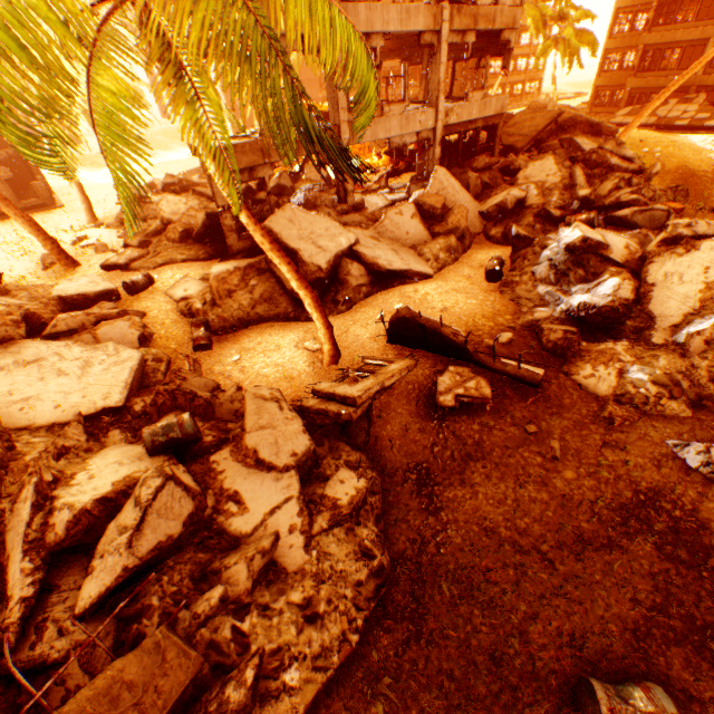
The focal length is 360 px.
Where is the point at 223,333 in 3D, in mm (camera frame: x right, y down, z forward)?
(-4029, -725, 10789)

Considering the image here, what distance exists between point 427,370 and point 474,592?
14.1ft

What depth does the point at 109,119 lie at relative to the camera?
4.55 metres

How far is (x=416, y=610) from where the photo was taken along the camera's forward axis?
518cm

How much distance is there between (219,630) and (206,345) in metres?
7.18

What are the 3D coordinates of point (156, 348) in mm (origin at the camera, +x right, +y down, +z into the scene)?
(-5758, -241, 10266)

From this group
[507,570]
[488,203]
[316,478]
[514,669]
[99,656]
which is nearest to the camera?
[99,656]

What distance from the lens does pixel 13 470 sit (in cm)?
583

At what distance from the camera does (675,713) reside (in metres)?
3.76

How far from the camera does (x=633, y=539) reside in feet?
17.8

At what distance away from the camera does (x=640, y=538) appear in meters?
5.36

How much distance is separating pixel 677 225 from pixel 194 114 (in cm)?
1094

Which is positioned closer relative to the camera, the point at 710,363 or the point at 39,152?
the point at 39,152

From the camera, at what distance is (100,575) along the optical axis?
4215 mm

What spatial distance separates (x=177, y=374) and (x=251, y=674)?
21.3 feet

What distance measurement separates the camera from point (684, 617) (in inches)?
184

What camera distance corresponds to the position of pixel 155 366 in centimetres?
922

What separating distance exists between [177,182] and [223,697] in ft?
62.0

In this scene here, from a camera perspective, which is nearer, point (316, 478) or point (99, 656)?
point (99, 656)

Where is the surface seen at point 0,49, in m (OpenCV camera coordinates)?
(-3.28, -2.83, 3.29)

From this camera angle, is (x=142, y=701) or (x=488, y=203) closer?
(x=142, y=701)

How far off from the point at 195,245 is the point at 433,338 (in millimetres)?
11379

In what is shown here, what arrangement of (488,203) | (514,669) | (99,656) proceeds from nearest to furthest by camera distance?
(99,656) < (514,669) < (488,203)
